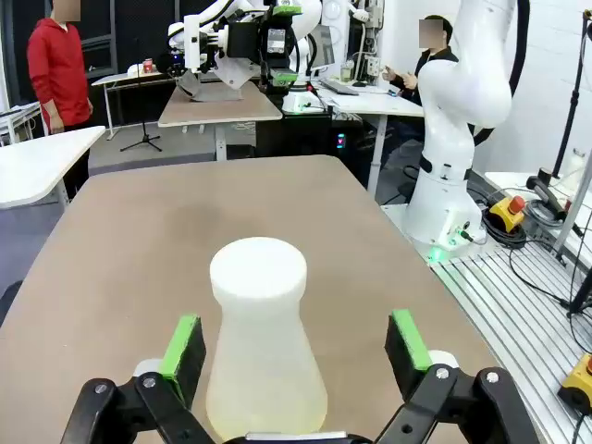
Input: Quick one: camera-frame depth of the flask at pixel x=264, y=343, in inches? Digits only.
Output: 6.7
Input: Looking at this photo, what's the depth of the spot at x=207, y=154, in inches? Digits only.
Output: 120.5
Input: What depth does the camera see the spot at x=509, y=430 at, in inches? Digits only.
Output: 2.6
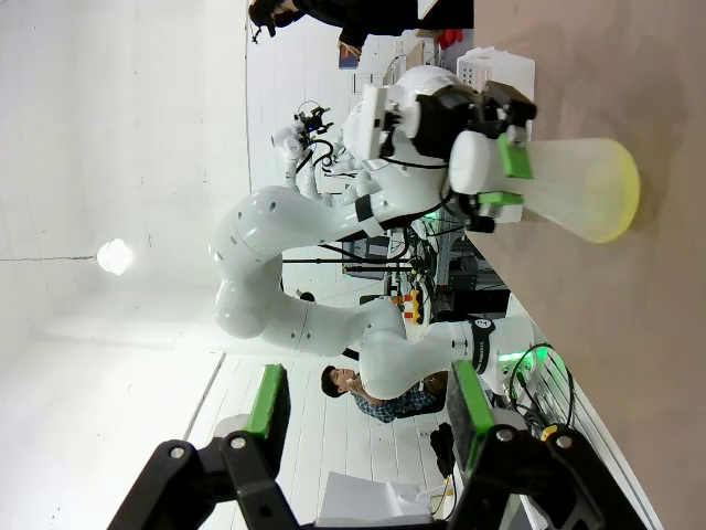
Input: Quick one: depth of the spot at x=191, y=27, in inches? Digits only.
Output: 138.6
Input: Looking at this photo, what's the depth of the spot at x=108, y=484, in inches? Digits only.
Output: 83.9
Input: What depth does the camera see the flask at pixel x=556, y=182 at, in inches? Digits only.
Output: 12.1
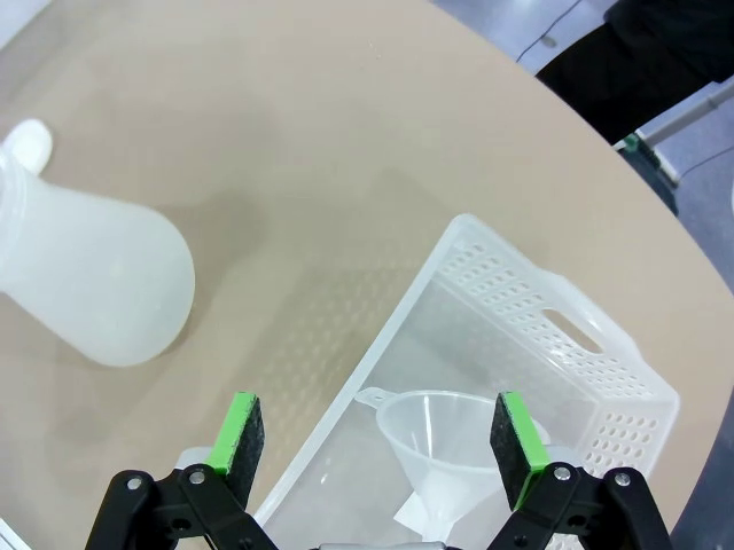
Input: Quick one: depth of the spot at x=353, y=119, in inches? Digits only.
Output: 11.6
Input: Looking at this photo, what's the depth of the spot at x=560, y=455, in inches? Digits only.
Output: 3.8
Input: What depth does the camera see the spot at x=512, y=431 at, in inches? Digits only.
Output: 4.5
